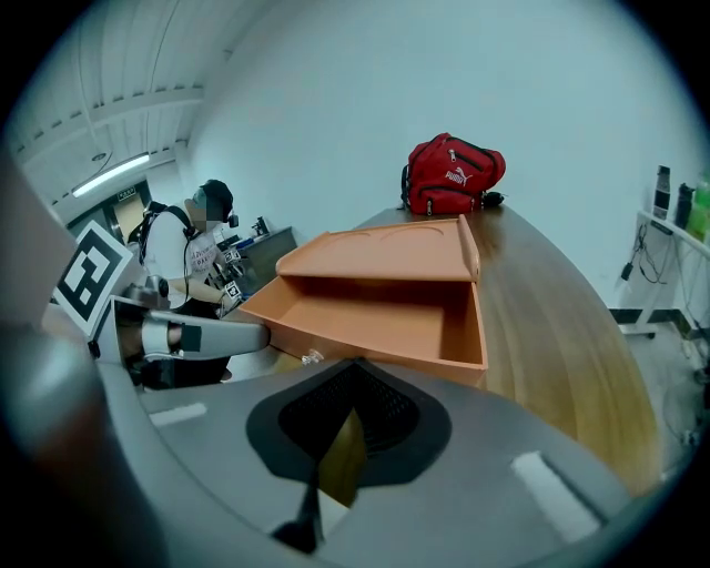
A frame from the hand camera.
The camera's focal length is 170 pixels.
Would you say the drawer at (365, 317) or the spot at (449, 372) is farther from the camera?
drawer at (365, 317)

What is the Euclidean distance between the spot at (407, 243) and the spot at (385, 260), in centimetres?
4.3

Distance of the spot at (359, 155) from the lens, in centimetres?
79.5

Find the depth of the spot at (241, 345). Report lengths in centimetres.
12.6

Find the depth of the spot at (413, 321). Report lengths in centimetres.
16.3

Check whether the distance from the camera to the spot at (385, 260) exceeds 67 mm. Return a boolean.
True

